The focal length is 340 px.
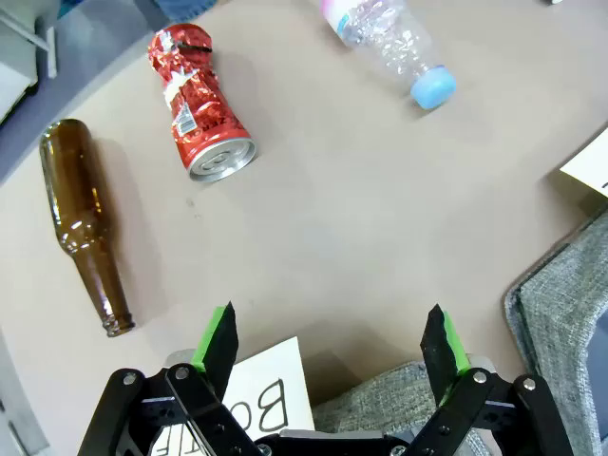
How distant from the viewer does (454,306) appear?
23.8 centimetres

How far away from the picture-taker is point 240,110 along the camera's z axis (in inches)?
10.74
